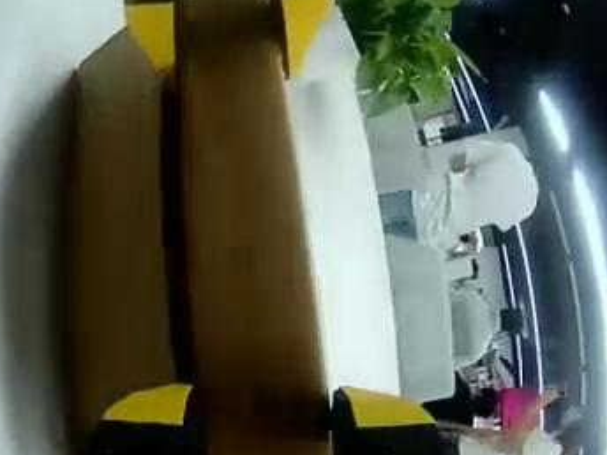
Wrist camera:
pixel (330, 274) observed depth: 0.588 m
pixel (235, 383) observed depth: 0.110 m
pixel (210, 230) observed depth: 0.121 m
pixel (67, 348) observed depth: 0.176 m
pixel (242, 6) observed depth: 0.154 m
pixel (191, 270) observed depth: 0.119 m
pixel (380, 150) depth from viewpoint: 1.815 m
